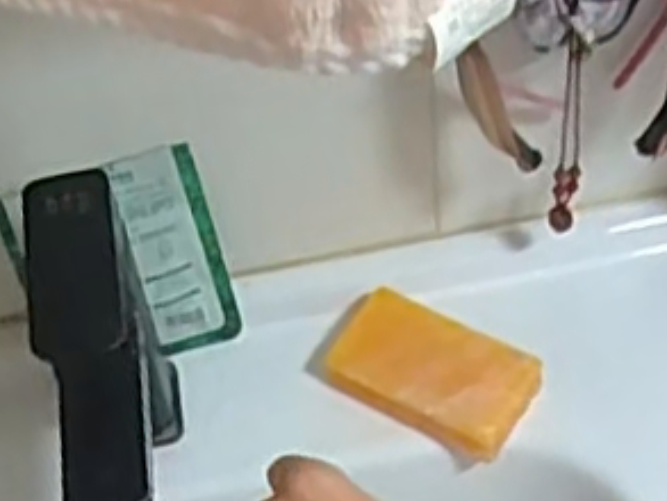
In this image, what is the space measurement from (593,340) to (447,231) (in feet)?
0.35

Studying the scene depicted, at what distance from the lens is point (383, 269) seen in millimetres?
751

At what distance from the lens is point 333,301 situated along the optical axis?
0.75 meters

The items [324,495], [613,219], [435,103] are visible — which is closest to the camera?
[324,495]

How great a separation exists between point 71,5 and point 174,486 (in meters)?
0.46

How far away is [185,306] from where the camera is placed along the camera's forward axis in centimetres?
72.5

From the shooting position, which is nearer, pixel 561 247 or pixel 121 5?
pixel 121 5

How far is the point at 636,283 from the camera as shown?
0.75 m

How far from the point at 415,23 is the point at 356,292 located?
483 mm

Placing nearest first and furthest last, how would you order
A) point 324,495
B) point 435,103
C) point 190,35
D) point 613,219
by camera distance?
point 190,35, point 324,495, point 435,103, point 613,219

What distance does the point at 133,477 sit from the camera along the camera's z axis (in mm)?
572

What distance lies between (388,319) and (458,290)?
4.9 centimetres

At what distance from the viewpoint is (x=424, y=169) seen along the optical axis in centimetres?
71.9

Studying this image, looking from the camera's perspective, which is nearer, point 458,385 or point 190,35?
point 190,35

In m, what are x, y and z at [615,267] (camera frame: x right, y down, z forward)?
(0.167, 0.010, 0.757)

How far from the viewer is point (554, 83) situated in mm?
678

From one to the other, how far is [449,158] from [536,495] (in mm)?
193

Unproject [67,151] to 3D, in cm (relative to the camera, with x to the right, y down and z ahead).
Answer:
(-14.4, -5.4, 68.9)

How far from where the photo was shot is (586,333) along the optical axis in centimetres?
73.9

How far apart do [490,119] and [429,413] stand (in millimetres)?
161

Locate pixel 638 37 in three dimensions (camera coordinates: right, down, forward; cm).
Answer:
(16.2, -11.3, 67.7)

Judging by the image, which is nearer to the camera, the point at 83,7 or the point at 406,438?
the point at 83,7

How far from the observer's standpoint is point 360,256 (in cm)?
74.7
